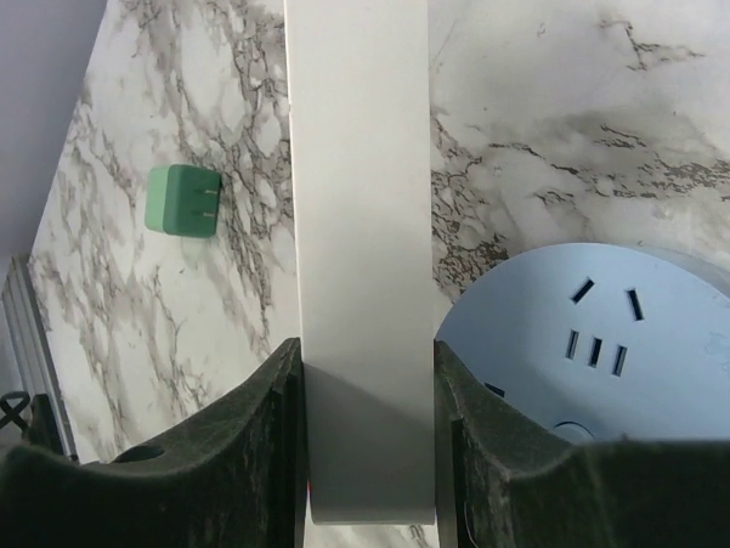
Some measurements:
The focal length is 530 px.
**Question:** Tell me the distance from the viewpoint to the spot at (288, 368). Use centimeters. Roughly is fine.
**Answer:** Approximately 12 centimeters

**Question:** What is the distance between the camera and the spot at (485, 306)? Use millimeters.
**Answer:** Approximately 155 millimeters

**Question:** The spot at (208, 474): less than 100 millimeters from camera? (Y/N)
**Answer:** Y

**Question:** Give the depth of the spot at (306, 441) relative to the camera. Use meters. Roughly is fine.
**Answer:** Approximately 0.13 meters

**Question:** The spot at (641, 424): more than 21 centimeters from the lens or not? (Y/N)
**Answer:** N

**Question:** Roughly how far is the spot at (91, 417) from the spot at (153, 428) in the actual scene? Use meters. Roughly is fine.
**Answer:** Approximately 0.12 meters

